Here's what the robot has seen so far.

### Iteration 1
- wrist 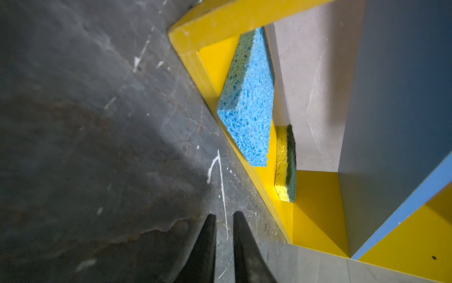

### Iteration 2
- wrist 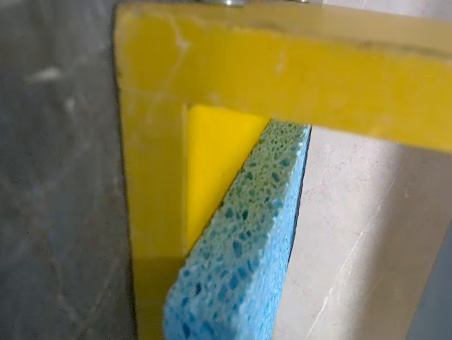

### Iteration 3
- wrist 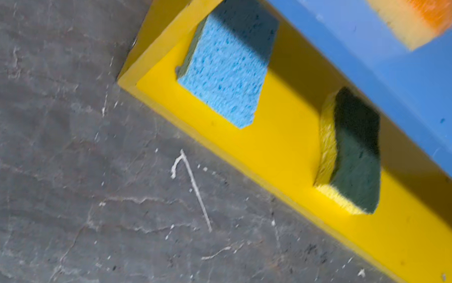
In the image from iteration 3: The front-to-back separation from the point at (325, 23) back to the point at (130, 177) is 62mm.
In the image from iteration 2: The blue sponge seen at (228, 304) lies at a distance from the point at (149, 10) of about 47mm.
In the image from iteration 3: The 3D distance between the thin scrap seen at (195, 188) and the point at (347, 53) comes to 147mm.
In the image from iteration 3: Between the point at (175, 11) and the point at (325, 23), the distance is 82mm.
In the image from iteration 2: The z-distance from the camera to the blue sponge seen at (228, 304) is 64mm.
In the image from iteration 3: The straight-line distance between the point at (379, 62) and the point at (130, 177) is 169mm.
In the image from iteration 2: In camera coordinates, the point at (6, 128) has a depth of 46mm.
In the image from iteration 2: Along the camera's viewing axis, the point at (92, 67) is 58mm out.
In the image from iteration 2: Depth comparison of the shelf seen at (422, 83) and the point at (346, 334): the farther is the point at (346, 334).
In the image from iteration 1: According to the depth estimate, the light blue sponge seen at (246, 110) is 106mm from the camera.
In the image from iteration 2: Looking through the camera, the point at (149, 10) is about 59mm away.
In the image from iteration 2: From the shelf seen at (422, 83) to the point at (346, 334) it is 549mm.
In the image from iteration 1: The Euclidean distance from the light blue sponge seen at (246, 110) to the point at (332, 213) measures 457mm.
